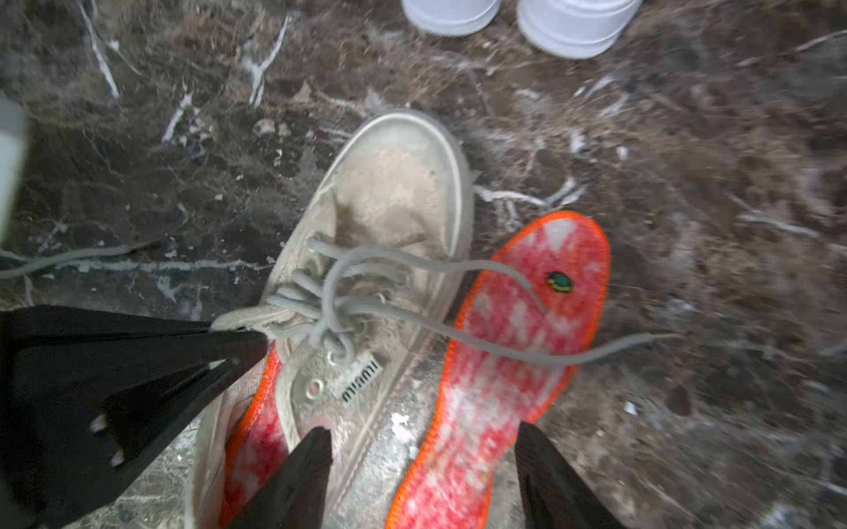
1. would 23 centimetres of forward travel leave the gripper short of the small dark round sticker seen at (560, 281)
Nope.
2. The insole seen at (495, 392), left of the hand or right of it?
Right.
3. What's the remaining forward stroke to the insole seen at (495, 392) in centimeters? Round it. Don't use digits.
Six centimetres.
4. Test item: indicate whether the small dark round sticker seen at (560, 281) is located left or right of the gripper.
Right.
